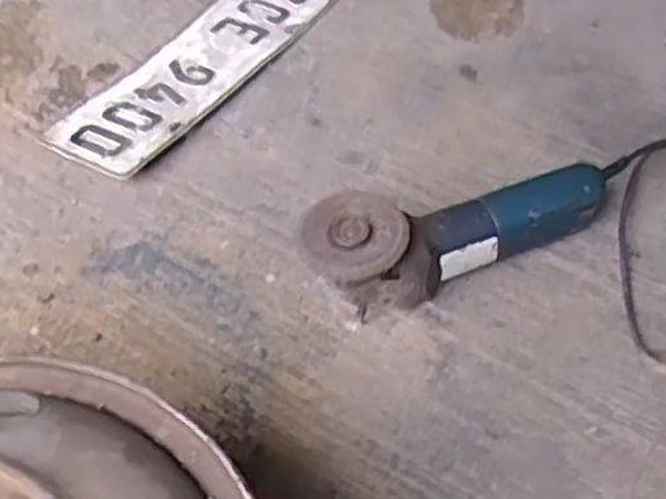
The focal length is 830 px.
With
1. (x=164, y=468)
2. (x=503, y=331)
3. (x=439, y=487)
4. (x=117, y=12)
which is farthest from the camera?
(x=117, y=12)

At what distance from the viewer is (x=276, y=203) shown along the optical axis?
868mm

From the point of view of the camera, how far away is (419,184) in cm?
84.9

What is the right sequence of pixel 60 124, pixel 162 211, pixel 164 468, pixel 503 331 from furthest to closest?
pixel 60 124 → pixel 162 211 → pixel 503 331 → pixel 164 468

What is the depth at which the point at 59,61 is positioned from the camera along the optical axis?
1.07 meters

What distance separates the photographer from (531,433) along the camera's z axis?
661 millimetres

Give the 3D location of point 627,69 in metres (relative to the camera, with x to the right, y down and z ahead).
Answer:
(0.339, -0.208, 0.914)

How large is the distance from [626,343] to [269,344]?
317 millimetres

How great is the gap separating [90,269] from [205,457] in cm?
39.3

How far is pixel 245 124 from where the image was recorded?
0.96 metres

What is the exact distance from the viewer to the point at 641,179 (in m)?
0.80

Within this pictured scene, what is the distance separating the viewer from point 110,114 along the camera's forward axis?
3.179 feet

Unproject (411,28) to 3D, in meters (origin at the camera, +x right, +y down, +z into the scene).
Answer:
(0.097, -0.273, 1.010)

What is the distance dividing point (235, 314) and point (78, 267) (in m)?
0.18

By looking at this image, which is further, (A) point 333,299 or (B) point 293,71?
(B) point 293,71

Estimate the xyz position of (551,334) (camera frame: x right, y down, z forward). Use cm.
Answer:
(19.6, 7.6, 72.1)

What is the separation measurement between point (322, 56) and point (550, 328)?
0.47m

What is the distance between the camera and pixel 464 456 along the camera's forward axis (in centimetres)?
65.7

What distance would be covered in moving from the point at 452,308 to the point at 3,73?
65.5cm

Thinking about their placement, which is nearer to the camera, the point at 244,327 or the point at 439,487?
the point at 439,487

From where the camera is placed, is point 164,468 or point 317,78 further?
point 317,78

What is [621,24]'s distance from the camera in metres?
0.96

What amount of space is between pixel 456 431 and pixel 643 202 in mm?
304
